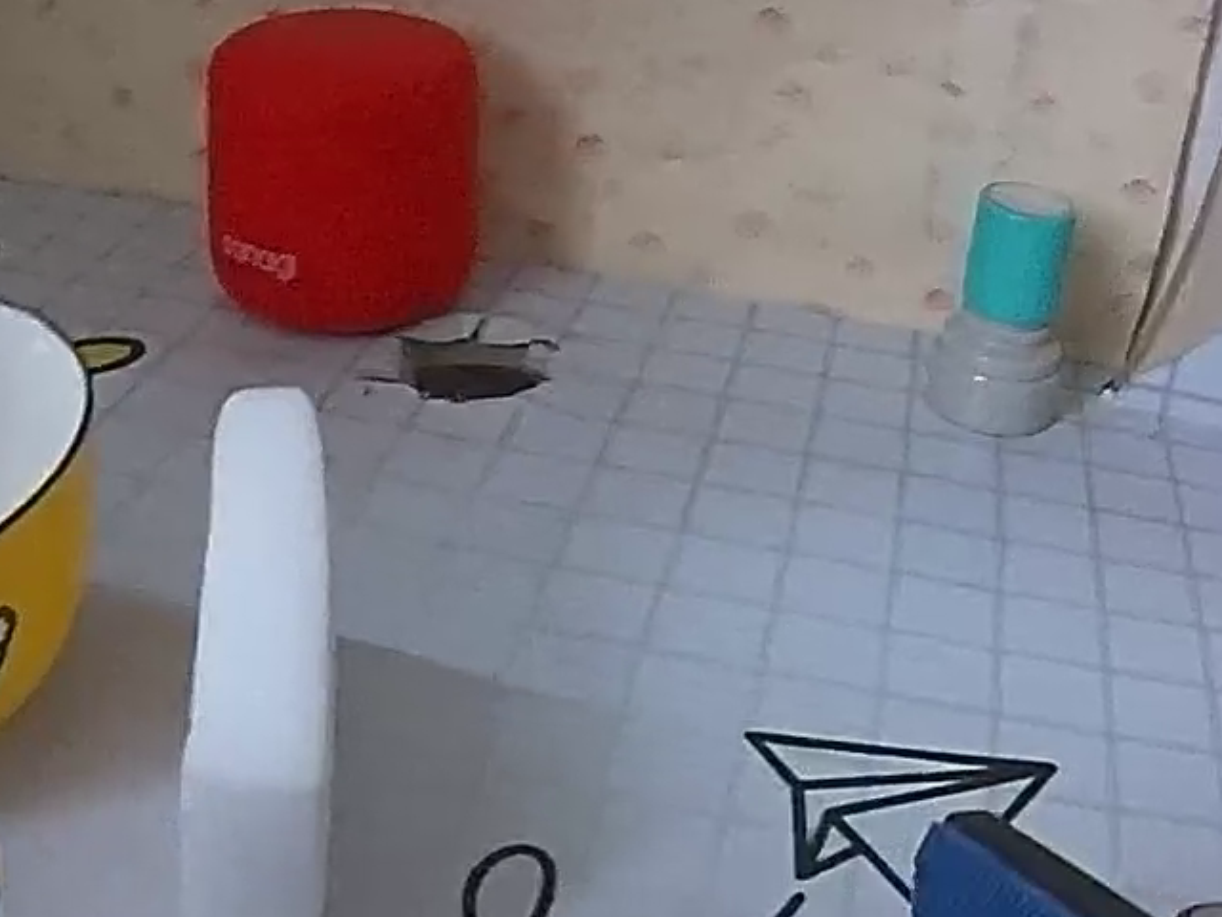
Does `assert z(the red speaker) <= z(the white sponge block located at [266, 688])` pass, with z the distance along the camera's optical axis?
no
With a depth crop keeping only points farther than some threshold, which of the white sponge block located at [266, 688] or the red speaker could be kept while the other is removed?
the red speaker
Measuring distance in pixels from the image's bottom edge, which of the white sponge block located at [266, 688] or the red speaker is farther?
the red speaker
If the image were displayed upside down on a monitor, which of the red speaker or the white sponge block located at [266, 688] would a viewer see further up the screen?
the white sponge block
To tow the red speaker toward the nearer side edge of the picture, do you pull it right?
no
